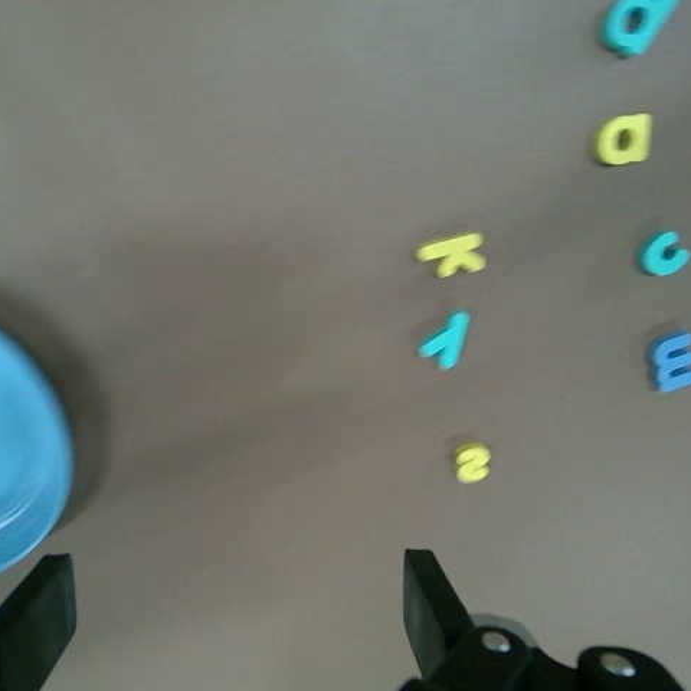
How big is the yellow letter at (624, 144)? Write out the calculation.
Physical span ≈ 2.5 cm
Opposite edges: (624, 115), (624, 164)
Span in the image = 164 - 115 = 49 px
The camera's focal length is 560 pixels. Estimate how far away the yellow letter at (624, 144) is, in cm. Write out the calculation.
Distance from the camera = focal length × physical span / span in the image = 560 × 2.5 / 49 = 28.6 cm
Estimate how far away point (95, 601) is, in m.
0.399
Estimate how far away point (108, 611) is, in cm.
40.3
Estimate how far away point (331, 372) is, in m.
0.342
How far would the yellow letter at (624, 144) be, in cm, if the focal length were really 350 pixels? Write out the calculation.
Distance from the camera = focal length × physical span / span in the image = 350 × 2.5 / 49 = 17.9 cm
